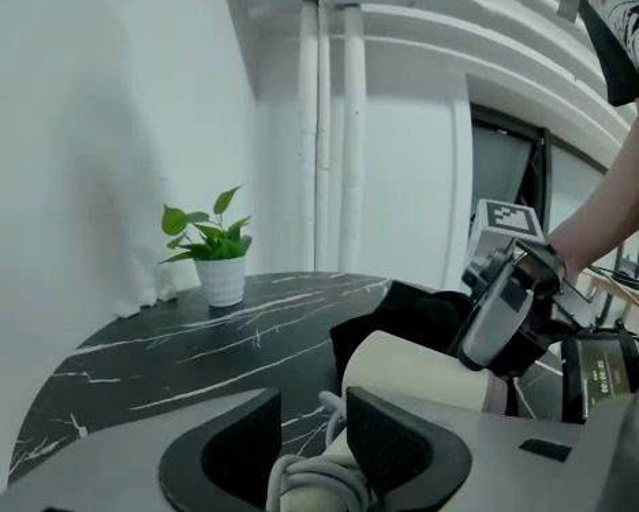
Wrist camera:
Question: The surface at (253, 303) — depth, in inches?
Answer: About 15.9 in.

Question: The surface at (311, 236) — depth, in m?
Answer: About 0.850 m.

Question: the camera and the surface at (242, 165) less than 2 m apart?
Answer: Yes.

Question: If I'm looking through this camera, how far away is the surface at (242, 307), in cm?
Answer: About 38.2 cm.

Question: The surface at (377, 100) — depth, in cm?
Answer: About 90.8 cm.

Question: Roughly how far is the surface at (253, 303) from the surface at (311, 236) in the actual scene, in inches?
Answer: About 19.4 in.

